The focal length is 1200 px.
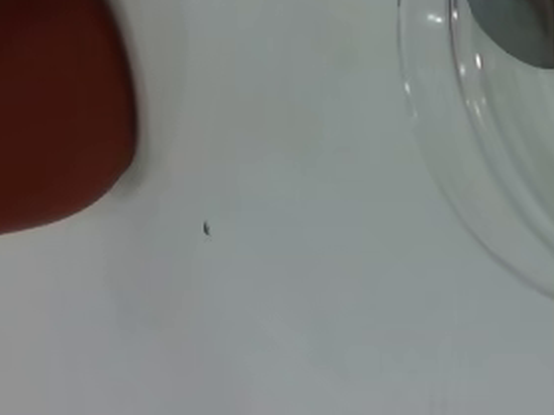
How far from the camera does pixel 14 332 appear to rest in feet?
1.940

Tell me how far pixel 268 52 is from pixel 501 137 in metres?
0.087

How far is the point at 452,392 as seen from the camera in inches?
10.56

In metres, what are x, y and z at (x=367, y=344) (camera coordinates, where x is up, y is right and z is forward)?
(-0.034, 0.022, 0.297)

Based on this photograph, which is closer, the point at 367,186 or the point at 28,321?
the point at 367,186

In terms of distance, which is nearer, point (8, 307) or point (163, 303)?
point (163, 303)

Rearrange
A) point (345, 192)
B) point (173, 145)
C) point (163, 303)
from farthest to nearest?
point (163, 303) → point (173, 145) → point (345, 192)

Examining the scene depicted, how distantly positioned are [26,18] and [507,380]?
189 mm

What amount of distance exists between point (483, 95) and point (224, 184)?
12.7 cm

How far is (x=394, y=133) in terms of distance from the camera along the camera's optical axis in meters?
0.260

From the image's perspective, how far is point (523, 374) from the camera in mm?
243

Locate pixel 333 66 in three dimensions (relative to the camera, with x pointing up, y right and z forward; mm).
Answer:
(32, 13, 274)

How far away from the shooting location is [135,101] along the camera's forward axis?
381 millimetres

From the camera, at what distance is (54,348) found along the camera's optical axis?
540 millimetres

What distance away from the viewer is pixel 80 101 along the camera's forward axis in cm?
36.8

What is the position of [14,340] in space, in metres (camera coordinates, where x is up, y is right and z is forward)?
(-0.064, -0.126, 0.595)

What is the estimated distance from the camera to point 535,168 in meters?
0.222

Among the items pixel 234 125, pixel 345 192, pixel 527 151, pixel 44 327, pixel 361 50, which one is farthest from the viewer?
pixel 44 327

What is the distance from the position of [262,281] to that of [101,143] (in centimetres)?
7.7

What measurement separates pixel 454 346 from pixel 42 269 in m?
0.293

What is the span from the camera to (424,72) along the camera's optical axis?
243 millimetres

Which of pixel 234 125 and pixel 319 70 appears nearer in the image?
pixel 319 70

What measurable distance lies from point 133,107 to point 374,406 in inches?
5.28
